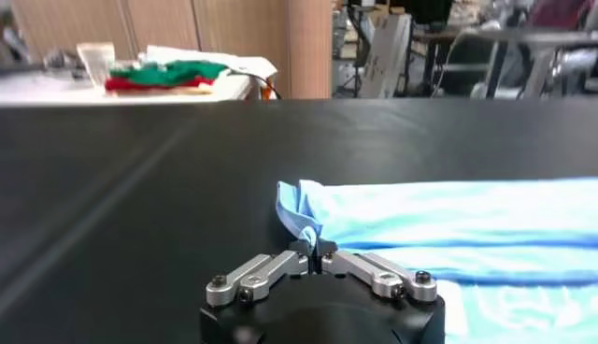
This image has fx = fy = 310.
### What distance is the point at (213, 49) from the camera at? Measure in feet. No need to be exact. Answer in JSON.
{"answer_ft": 5}

### Checking: how far is the point at (71, 36) from my camera right now? Measure in feet. No need to be exact. Answer in JSON.
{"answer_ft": 5}

### Give me the range from the camera to the point at (299, 26). Measure in feet. No need to be exact. Answer in JSON.
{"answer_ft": 5}

